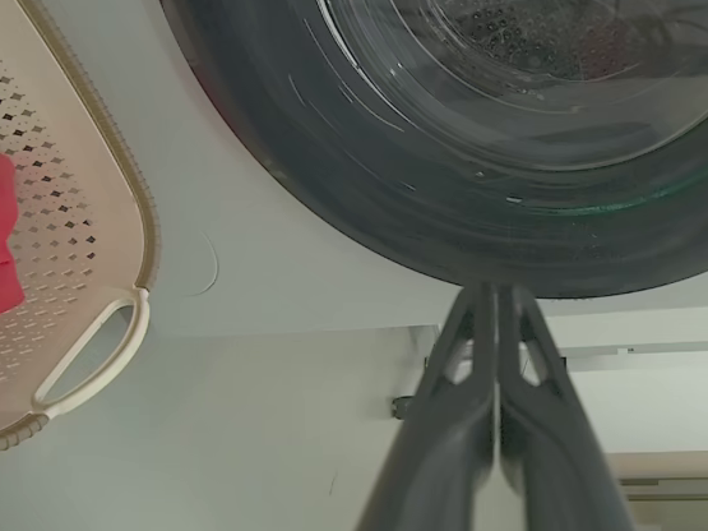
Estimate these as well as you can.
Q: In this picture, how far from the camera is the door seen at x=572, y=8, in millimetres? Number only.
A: 384
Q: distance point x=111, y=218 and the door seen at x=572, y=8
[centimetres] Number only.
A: 34.7
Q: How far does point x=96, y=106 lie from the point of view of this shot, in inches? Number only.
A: 17.6
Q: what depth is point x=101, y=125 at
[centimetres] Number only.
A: 45.4
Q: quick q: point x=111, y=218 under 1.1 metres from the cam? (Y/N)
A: Y
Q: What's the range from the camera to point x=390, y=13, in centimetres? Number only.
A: 41.2
